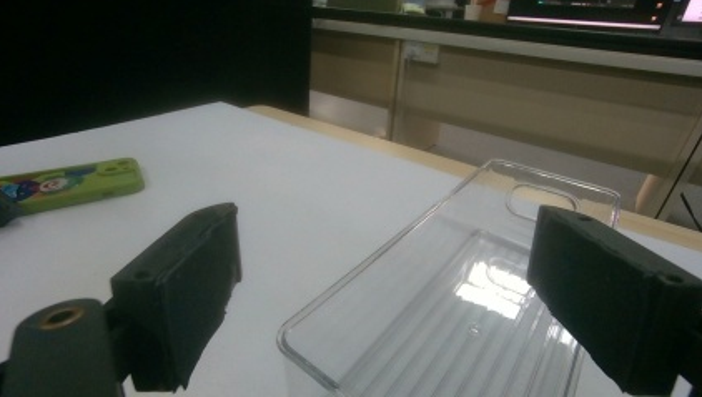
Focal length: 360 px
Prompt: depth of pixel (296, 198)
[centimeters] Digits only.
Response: 39.6

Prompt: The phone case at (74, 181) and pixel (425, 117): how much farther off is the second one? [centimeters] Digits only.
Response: 141.8

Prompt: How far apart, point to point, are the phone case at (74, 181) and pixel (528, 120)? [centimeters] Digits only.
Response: 157.7

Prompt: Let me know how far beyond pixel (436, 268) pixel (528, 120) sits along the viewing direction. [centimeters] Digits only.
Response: 122.3

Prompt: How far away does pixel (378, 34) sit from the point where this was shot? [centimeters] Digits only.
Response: 166.2

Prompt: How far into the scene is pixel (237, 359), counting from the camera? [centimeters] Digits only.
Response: 21.9

